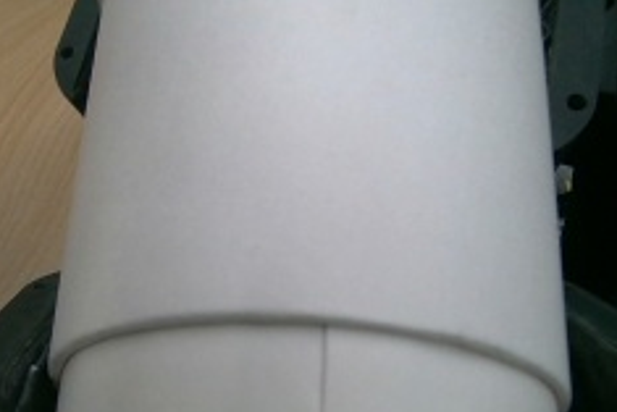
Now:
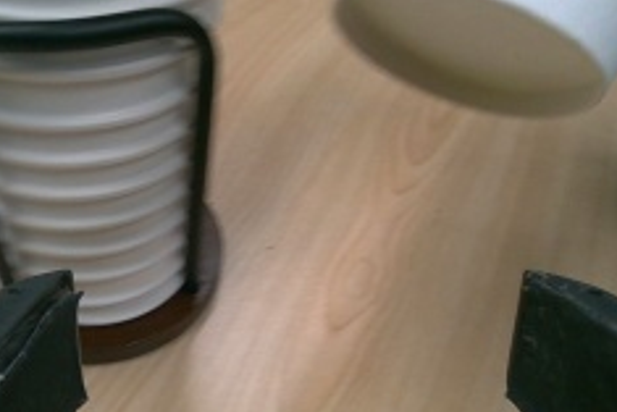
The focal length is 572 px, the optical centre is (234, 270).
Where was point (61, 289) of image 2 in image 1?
on the gripper
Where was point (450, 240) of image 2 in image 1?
hidden
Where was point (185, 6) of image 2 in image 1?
out of view
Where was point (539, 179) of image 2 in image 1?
hidden
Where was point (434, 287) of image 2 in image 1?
hidden
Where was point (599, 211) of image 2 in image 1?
hidden
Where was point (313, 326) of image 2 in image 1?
hidden
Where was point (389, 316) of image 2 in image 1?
hidden
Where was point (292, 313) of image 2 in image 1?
hidden
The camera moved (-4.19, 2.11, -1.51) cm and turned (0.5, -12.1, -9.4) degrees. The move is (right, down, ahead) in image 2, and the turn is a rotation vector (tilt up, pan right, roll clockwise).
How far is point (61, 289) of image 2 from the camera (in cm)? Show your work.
In image 1: it moves with the camera, so can't triangulate
Depth ≈ 9.4 cm
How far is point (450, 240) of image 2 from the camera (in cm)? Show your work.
In image 1: hidden, so can't triangulate
Depth ≈ 27.5 cm
